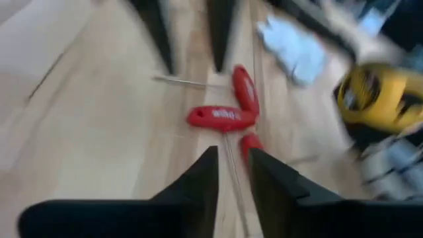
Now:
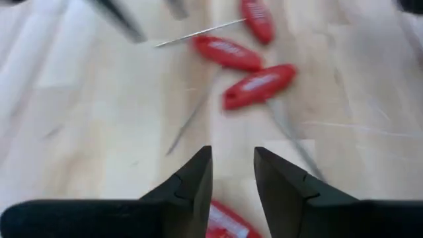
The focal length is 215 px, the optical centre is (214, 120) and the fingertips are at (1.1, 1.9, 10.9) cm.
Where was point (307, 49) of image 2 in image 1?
[276, 135]
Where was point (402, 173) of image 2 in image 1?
out of view
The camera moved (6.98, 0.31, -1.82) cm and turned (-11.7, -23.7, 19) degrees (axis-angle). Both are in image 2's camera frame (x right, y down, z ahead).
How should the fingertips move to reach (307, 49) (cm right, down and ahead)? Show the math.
Same point in image 1: (276, 135)
Lens distortion: small
Without the rotation = (276, 135) rotated by (11.7, 23.7, -19) degrees = (388, 45)
Shift in x = 388 - 307 = 81 px
Pixels from centre = 388 - 214 = 174 px
Depth = (focal length * move right - pixels from centre * move ahead) / shift = (215 * 6.98 - 174 * (-1.82)) / 81 = (1500.7 - (-316.68)) / 81 = 1817.38 / 81 = 22.4 cm
Right of the camera = (x - centre x) * depth / focal length = (307 - 214) * 22.4 / 215 = 9.7 cm
Down from the camera = (y - centre y) * depth / focal length = (49 - 120) * 22.4 / 215 = -7.4 cm
Offset = (right, down, depth) - fingertips = (9.7, -7.4, 22.4) - (1.1, 1.9, 10.9) = (8.6, -9.3, 11.5) cm
Would closing now pinch that exact spot? no
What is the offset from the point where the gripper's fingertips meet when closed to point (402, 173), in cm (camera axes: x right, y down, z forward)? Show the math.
Same point in image 1: out of view, so can't triangulate
Depth by eye: about 16.9 cm
Right of the camera: about 15.0 cm
Down from the camera: about 4.2 cm
Offset = (right, down, depth) - fingertips = (15.0, 4.2, 16.9) - (1.1, 1.9, 10.9) = (13.9, 2.3, 6.0) cm
Would closing now pinch that exact spot? no
